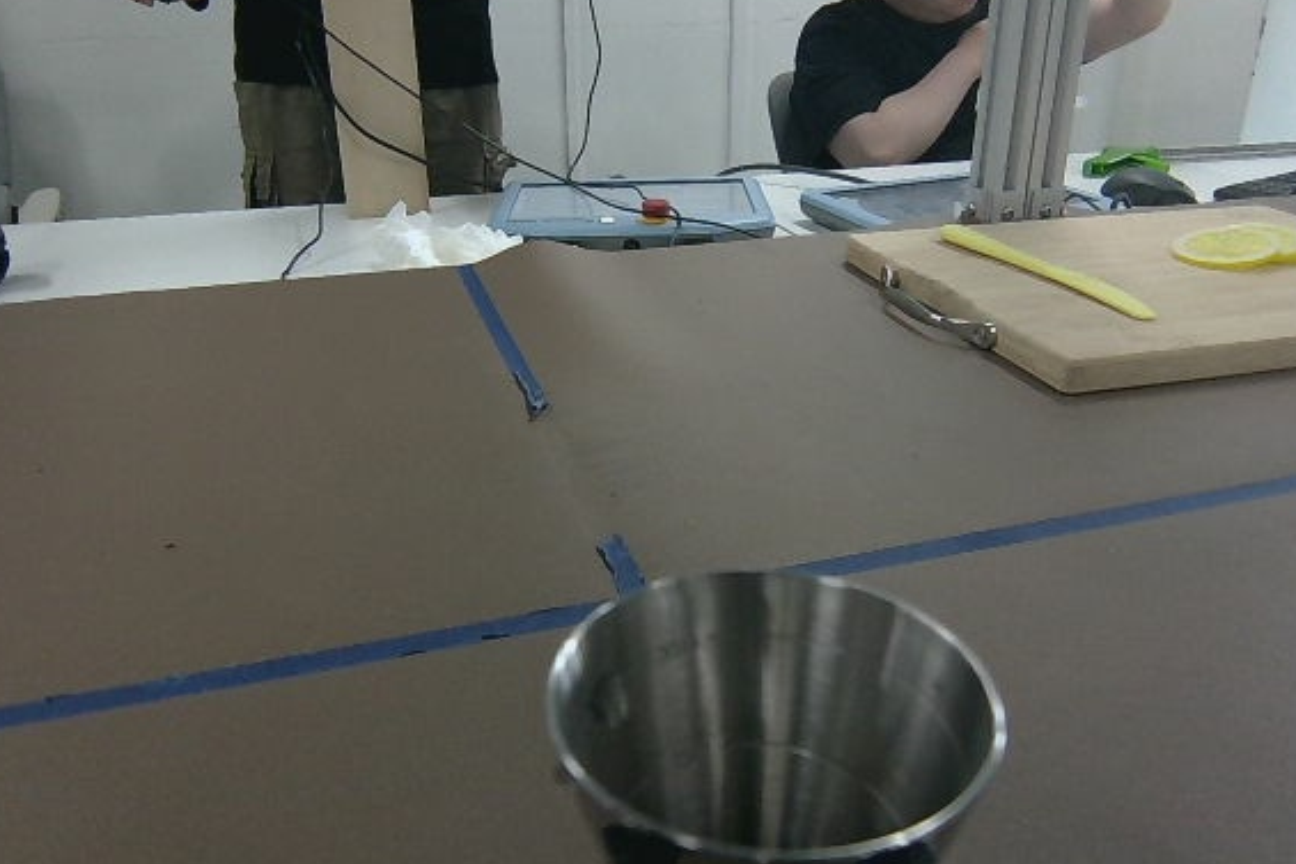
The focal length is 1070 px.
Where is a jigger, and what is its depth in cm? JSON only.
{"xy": [781, 743], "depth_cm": 14.5}
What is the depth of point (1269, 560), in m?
0.359
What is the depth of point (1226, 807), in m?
0.255
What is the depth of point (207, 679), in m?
0.302
